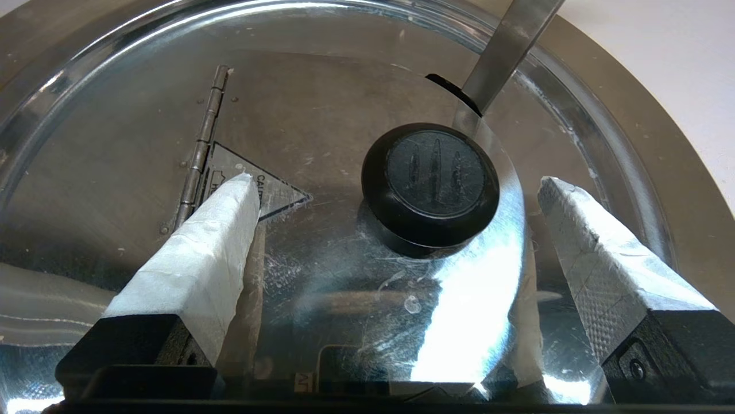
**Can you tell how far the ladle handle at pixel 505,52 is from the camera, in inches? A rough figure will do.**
6 in

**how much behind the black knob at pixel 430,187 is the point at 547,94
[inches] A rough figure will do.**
2 in

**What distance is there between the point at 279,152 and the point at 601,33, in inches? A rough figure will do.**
7 in

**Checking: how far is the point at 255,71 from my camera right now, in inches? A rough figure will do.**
7 in

